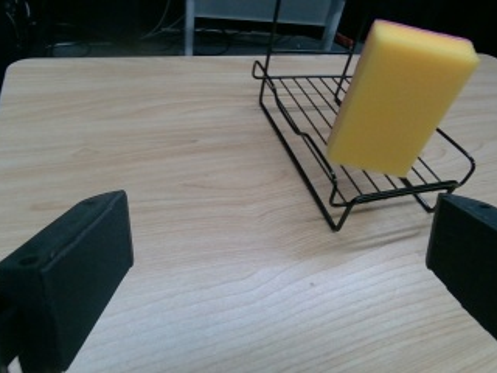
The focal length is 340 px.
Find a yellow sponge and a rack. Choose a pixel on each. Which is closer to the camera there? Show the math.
Yellow sponge: pixel (417, 64), depth ≈ 22.6 cm
Rack: pixel (300, 98), depth ≈ 42.9 cm
Comparison: 22.6 < 42.9
Answer: yellow sponge
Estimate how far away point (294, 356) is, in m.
0.211
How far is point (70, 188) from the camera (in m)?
0.273
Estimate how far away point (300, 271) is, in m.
0.255
